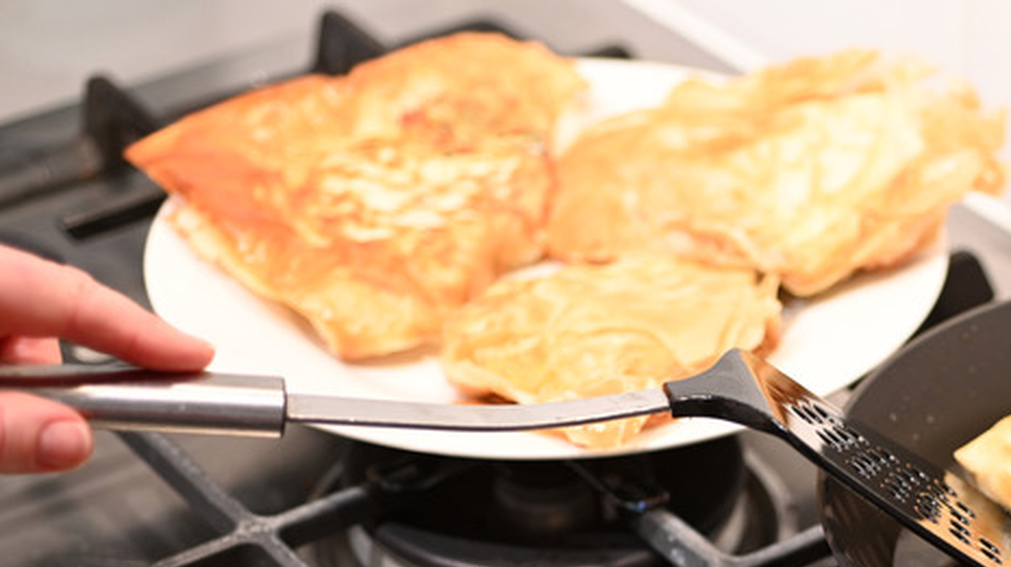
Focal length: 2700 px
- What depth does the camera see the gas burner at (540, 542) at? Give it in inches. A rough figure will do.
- 37in
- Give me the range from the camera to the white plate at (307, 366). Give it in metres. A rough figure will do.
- 0.99m
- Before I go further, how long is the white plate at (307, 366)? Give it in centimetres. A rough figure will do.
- 29cm
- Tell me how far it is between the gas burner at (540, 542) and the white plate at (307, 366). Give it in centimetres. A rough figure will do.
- 12cm
